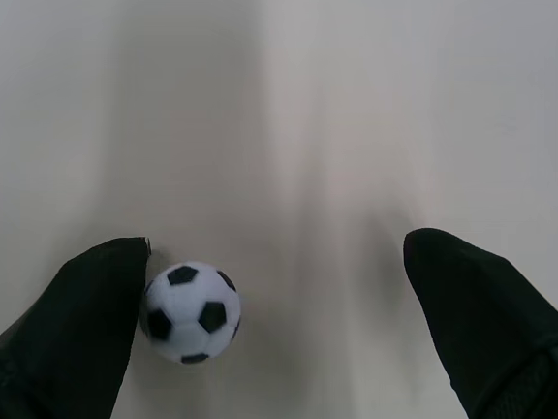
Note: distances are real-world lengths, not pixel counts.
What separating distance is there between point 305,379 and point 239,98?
8.7 cm

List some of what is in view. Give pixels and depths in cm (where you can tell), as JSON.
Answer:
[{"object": "bare worktop", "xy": [365, 102]}, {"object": "soccer ball", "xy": [192, 312], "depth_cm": 8.3}]

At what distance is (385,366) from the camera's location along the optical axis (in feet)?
0.339

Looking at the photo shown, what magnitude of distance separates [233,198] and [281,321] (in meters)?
0.038

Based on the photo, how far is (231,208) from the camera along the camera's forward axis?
112mm

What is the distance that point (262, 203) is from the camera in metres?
0.114

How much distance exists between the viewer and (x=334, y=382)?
101 mm

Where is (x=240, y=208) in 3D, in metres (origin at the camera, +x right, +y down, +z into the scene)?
(-0.011, 0.000, 0.112)

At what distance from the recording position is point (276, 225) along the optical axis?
11.3 cm

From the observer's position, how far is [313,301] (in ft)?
0.353

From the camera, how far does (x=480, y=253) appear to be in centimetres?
7.7

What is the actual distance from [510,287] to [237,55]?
0.346 ft

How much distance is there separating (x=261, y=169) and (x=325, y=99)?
0.034 metres

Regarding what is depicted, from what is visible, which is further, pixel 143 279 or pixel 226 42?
pixel 226 42

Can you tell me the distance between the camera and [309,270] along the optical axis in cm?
11.0

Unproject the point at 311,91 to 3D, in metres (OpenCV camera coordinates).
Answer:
(0.011, -0.039, 0.129)

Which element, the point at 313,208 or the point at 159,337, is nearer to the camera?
the point at 159,337
